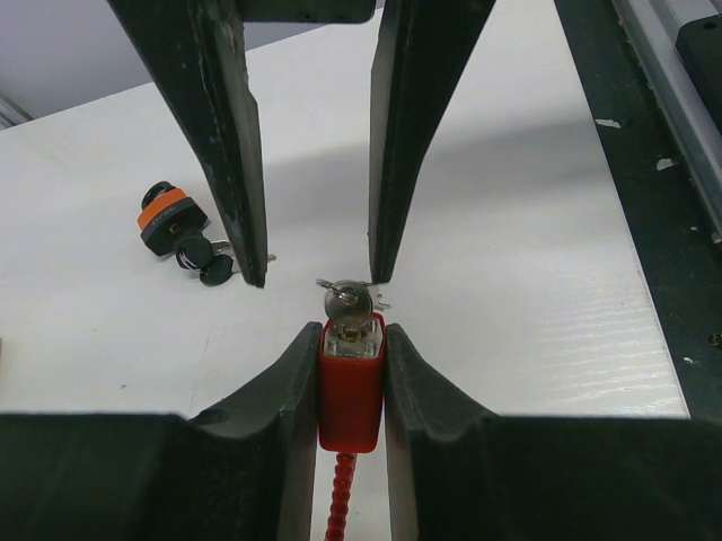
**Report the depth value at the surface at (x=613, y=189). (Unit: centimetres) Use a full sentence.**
The distance from the camera to the surface at (x=613, y=189) is 23 cm.

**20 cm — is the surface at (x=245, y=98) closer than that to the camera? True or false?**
true

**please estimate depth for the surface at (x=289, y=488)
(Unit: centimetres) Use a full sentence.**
The surface at (x=289, y=488) lies at roughly 8 cm from the camera.

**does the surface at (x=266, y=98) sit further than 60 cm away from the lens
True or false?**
false

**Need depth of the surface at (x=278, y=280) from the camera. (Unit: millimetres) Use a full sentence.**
In camera coordinates, the surface at (x=278, y=280) has a depth of 276 mm.

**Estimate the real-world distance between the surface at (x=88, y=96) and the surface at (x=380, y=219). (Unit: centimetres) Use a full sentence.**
The segment joining the surface at (x=88, y=96) and the surface at (x=380, y=219) has a length of 65 cm.

